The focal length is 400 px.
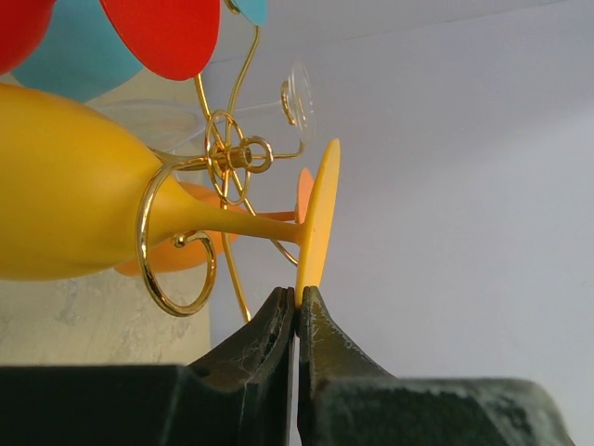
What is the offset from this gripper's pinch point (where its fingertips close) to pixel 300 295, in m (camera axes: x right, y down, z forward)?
(0.000, -0.003, -0.020)

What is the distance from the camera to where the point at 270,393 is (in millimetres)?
61

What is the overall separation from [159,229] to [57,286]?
0.43 m

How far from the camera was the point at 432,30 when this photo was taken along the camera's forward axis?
0.79 metres

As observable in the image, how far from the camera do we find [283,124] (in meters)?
0.86

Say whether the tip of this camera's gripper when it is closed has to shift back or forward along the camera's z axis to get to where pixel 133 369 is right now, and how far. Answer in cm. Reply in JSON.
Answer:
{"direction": "back", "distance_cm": 11.5}

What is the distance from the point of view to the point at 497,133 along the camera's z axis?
0.75 metres

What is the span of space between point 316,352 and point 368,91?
802mm

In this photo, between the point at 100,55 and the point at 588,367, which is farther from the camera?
the point at 588,367

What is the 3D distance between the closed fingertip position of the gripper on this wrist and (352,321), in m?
0.69

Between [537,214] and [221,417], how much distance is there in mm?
835

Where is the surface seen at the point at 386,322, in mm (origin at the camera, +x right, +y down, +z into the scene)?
(182, 202, 796)

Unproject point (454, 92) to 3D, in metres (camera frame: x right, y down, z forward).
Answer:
(0.312, -0.258, 0.772)

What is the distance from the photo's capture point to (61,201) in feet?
0.45

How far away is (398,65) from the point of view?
80.0 centimetres

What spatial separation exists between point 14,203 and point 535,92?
849 mm

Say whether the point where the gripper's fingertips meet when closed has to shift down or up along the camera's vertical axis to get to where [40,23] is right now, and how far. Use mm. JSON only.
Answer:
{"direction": "up", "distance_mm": 104}

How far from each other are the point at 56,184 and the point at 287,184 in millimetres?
718

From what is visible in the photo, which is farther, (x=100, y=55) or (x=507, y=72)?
(x=507, y=72)

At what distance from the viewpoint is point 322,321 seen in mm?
103

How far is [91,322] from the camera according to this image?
1.782ft

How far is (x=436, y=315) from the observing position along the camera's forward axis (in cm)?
77.8

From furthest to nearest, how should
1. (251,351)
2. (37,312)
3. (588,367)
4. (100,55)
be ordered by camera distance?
(588,367) > (37,312) > (100,55) > (251,351)

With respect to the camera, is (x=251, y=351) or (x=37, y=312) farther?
(x=37, y=312)

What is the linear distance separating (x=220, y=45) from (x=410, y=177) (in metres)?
0.47

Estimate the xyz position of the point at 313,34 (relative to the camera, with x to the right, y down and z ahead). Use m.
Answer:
(0.034, -0.380, 0.808)

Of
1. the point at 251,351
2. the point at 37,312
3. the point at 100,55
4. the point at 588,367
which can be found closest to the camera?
the point at 251,351
